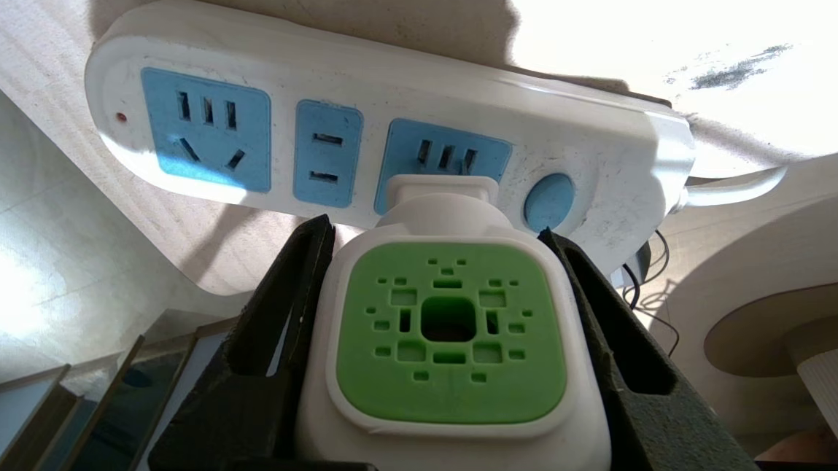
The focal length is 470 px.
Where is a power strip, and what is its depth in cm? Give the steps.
Location: (262, 112)
Endpoints: (85, 75), (677, 202)
Size in the image = √((677 − 85)² + (202 − 75)²) = 605 px
Real size ≈ 18.7 cm
Depth = focal length × real size / size in the image = 470 × 18.7 / 605 = 14.5 cm
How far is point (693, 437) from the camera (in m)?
0.069
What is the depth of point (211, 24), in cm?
13.4
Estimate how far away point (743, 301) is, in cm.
122.6
